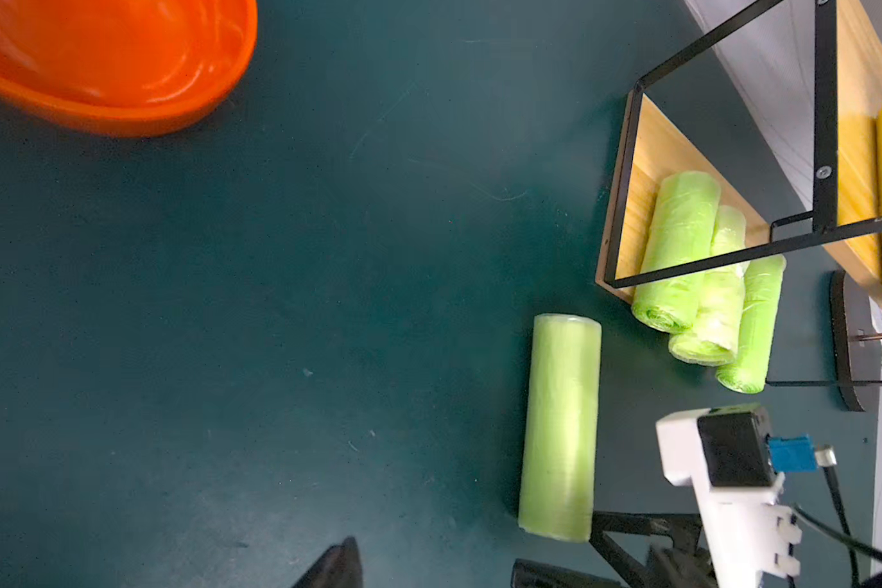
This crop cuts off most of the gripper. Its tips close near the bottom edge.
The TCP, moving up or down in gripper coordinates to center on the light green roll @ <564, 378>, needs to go 7.0 cm down.
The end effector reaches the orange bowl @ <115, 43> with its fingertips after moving 17.4 cm left, 10.8 cm up and 16.3 cm forward.
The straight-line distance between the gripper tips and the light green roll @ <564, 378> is 20.0 cm.
